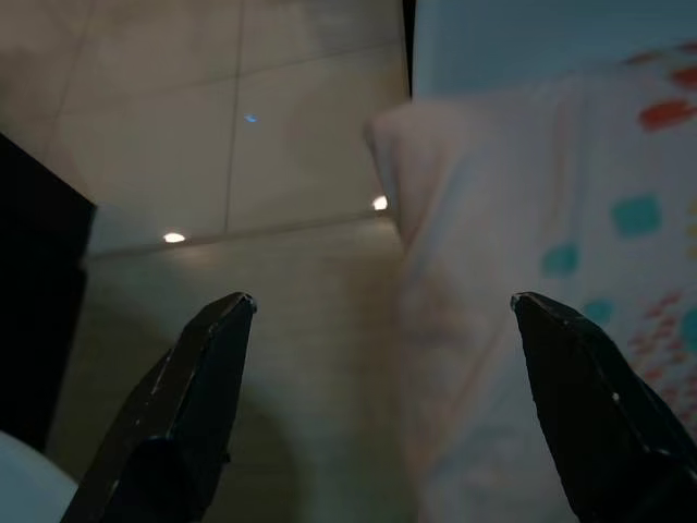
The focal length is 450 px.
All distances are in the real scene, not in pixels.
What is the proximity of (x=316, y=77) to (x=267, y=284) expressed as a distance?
0.469 meters

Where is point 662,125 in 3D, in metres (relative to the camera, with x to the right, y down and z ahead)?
(0.190, -0.082, 0.271)

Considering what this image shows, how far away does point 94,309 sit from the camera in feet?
2.783

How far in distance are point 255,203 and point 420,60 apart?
1.866 feet

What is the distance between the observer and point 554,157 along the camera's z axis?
0.917ft

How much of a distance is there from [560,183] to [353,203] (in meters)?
0.568

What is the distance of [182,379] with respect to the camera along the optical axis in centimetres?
7.5

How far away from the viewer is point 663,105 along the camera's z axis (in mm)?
278

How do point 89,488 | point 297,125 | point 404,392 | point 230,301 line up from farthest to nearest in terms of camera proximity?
point 297,125 > point 404,392 > point 230,301 > point 89,488

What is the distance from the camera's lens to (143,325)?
823mm

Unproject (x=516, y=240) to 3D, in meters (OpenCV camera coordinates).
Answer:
(0.099, -0.012, 0.266)

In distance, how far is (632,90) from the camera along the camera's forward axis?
0.289 meters

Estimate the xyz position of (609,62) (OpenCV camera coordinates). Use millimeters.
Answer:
(182, -140, 313)

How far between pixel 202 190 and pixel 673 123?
31.56 inches

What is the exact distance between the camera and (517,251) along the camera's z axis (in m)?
0.264

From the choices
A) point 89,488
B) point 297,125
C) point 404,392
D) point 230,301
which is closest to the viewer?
point 89,488

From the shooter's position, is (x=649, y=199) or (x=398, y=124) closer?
(x=649, y=199)

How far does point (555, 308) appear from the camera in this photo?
0.325 ft

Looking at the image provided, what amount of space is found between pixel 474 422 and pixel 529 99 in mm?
218

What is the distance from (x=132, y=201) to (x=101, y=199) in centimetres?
7.8

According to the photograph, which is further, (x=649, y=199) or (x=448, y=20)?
(x=448, y=20)

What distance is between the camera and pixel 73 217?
85.3cm
